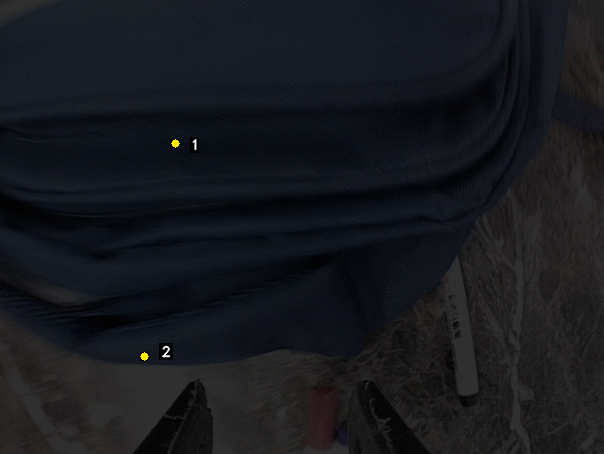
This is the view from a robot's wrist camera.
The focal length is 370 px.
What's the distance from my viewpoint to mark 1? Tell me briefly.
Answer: Mark 1 sits about 108 millimetres away.
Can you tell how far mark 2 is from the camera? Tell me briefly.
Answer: About 121 millimetres.
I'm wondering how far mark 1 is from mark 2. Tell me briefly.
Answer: Straight line: 77 millimetres.
